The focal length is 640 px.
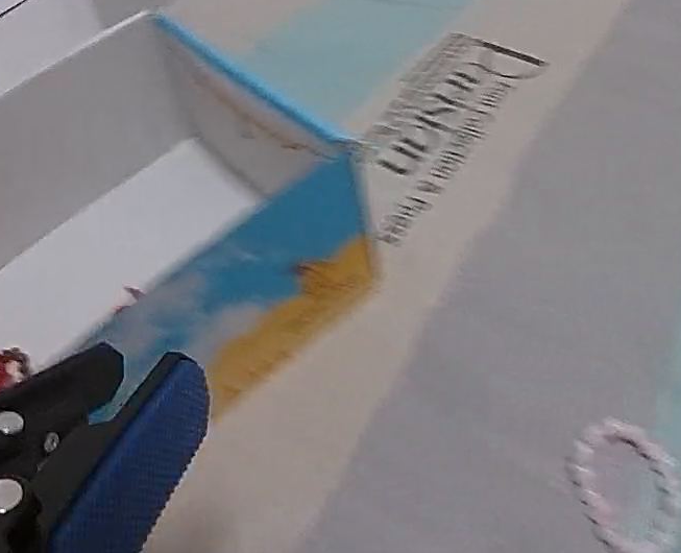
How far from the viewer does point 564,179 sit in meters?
0.450

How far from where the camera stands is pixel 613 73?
52.5cm

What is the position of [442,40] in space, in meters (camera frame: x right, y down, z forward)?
(0.095, -0.228, 0.587)

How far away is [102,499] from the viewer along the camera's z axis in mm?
83

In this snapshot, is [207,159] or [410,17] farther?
[410,17]

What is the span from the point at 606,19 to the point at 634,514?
1.648ft

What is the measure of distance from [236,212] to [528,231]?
0.677 ft

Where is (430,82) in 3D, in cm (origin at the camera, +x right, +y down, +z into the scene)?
(7.6, -16.9, 54.2)

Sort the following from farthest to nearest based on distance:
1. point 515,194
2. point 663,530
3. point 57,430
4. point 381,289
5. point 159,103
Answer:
point 159,103, point 515,194, point 381,289, point 663,530, point 57,430

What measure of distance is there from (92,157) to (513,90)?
0.357m

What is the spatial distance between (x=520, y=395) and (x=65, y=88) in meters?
0.370

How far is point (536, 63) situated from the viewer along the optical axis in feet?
1.789

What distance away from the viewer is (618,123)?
0.482 metres

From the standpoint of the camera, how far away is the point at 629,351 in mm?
355

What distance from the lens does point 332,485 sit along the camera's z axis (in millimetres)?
333

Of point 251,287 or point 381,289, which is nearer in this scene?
point 251,287

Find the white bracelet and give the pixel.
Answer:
(628, 491)

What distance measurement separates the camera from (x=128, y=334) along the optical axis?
0.916ft
